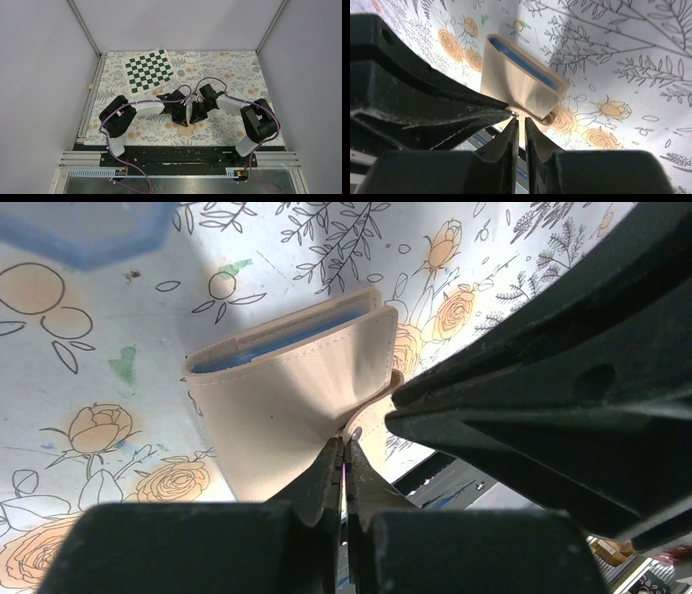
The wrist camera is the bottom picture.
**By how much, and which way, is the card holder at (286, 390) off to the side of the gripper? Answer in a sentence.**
Measured left/right from the fingertips, the card holder at (286, 390) sits 19 millimetres to the left.

